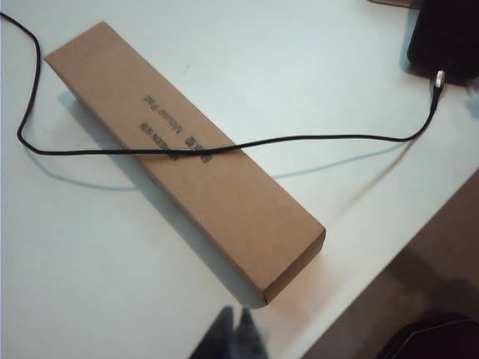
Prompt: Is the plug at (439, 80) inside 190 millimetres of the manipulator's finger tips?
Response: No

